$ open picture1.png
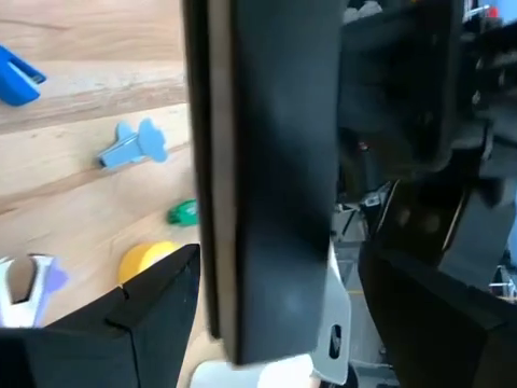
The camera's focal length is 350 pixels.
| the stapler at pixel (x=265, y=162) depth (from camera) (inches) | 3.7 |
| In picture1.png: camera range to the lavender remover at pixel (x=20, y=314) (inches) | 7.8 |
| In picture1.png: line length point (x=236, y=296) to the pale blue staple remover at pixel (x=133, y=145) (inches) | 7.9 |
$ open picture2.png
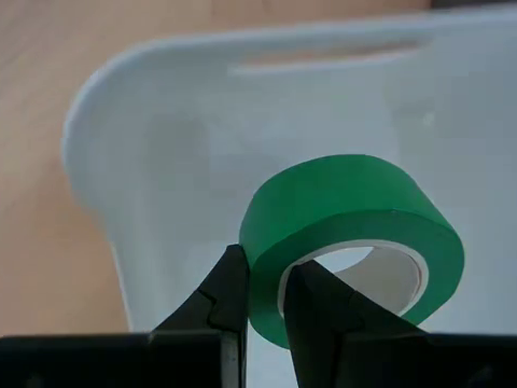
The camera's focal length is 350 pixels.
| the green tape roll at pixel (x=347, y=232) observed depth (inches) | 3.3 |
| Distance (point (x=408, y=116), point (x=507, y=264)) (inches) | 4.2 |
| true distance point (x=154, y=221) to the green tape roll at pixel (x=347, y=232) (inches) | 3.6 |
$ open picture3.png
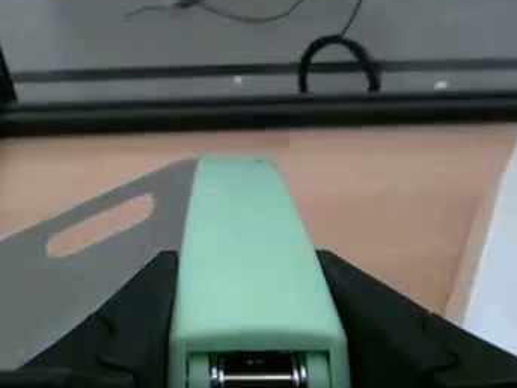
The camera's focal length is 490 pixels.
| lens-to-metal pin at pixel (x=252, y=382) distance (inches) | 3.0 |
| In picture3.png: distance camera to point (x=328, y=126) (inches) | 15.2 |
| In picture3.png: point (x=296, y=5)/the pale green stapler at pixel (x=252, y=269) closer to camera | pale green stapler at pixel (x=252, y=269) |
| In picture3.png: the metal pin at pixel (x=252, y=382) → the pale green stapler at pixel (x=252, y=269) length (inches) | 0.9 |
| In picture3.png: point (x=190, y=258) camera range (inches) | 3.8 |
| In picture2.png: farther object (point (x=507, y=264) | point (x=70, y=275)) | point (x=507, y=264) |
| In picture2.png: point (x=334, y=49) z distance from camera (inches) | 6.0 |
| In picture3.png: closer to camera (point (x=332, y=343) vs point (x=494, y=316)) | point (x=332, y=343) |
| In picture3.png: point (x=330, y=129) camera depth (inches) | 15.2 |
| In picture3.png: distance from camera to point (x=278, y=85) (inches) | 68.8 |
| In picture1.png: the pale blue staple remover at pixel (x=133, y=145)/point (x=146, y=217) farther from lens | point (x=146, y=217) |
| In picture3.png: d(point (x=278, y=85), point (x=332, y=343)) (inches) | 67.7 |
